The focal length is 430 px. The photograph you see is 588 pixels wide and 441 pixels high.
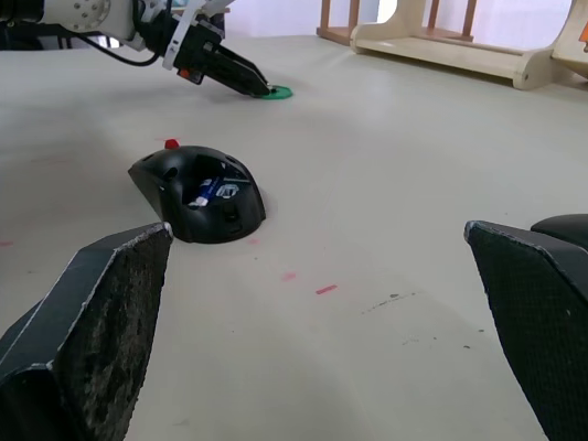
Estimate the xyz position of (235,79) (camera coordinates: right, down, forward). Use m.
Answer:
(-0.064, -0.152, 0.461)

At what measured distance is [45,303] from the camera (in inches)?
2.47

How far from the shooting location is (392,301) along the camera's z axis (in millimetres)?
204

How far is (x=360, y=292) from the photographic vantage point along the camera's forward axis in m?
0.21

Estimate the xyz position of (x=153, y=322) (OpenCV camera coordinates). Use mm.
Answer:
(-30, 21, 90)

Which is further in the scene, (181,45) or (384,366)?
(181,45)

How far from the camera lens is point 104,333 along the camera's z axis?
66 millimetres

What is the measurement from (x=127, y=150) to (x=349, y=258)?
0.684 ft

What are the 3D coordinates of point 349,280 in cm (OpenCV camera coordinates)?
(2.7, 2.9, 21.6)

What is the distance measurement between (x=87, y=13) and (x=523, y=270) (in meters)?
0.44

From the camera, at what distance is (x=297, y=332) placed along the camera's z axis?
0.603ft

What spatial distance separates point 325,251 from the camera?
0.24 m

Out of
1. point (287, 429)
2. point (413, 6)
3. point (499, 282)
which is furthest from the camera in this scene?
point (413, 6)

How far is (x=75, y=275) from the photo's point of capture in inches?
2.68

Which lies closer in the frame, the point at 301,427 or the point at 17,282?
the point at 301,427

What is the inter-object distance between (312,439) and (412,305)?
83mm

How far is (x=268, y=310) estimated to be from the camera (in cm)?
19.4

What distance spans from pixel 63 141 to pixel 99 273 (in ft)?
1.09

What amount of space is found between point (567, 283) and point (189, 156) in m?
0.22

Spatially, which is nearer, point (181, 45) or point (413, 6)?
point (181, 45)

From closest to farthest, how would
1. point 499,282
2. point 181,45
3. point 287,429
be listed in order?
point 499,282, point 287,429, point 181,45

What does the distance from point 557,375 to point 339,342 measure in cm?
11.3

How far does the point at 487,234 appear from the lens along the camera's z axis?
9.6 centimetres
